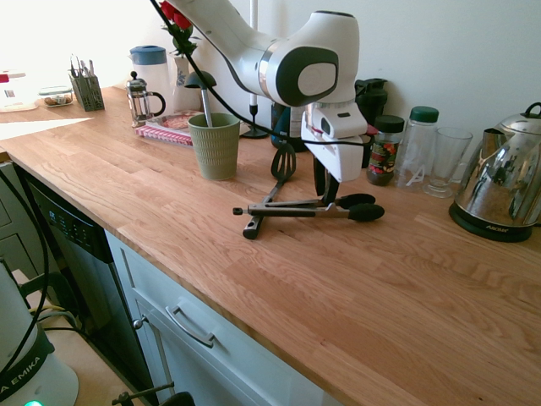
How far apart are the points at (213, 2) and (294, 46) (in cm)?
13.0
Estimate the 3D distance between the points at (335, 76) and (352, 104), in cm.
8.1
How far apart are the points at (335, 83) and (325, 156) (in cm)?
14.3
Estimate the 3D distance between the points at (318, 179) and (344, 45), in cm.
27.7
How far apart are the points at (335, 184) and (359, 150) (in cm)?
10.3
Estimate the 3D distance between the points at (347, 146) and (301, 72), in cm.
14.3
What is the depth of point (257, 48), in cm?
51.6
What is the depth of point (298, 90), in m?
0.481
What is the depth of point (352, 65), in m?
0.528
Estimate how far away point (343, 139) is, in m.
0.546
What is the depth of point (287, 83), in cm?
47.4
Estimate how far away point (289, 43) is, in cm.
47.5
